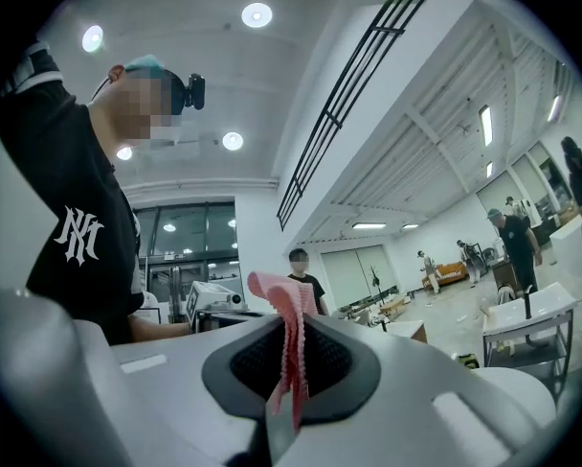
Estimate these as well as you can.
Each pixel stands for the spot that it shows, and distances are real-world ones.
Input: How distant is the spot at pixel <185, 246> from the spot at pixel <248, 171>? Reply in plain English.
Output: The direct distance between the spot at pixel <248, 171> and the spot at pixel <185, 246> works out to 298 centimeters.
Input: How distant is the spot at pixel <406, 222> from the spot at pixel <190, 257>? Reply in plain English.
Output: The direct distance between the spot at pixel <190, 257> and the spot at pixel <406, 222> works out to 740 centimeters.
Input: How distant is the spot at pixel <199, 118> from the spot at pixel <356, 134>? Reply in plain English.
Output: The direct distance between the spot at pixel <356, 134> and the spot at pixel <199, 118> works out to 372 centimeters.
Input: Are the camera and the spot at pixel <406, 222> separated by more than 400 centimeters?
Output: yes
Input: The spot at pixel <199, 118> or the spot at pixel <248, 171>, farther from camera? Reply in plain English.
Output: For the spot at pixel <199, 118> versus the spot at pixel <248, 171>, the deeper object is the spot at pixel <248, 171>.
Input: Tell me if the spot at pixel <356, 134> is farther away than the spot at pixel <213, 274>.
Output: no
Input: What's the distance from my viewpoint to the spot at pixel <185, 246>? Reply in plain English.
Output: In this image, the depth of the spot at pixel <185, 246> is roughly 353 centimeters.
